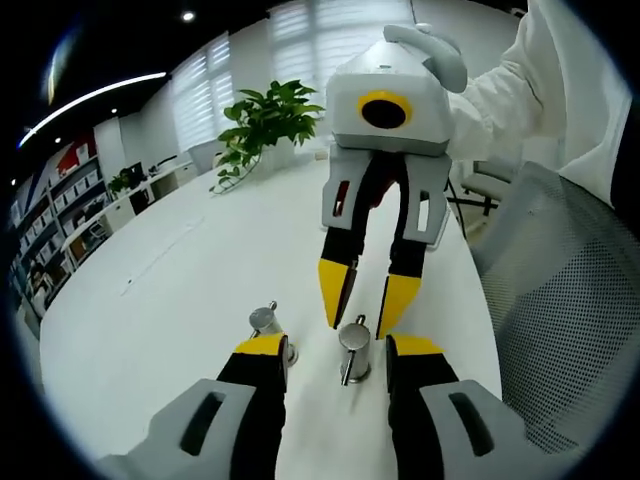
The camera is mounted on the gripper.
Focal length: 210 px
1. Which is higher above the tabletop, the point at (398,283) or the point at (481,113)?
point at (481,113)
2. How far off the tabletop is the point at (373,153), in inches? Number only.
6.1
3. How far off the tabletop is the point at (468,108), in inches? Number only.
7.7
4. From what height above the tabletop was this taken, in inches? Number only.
7.2
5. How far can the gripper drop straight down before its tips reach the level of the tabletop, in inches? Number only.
2.7
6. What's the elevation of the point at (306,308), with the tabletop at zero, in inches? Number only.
0.0
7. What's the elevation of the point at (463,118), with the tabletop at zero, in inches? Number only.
7.3
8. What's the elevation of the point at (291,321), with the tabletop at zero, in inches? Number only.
0.0
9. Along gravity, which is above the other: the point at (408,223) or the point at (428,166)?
point at (428,166)
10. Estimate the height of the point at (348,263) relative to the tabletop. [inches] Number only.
3.7
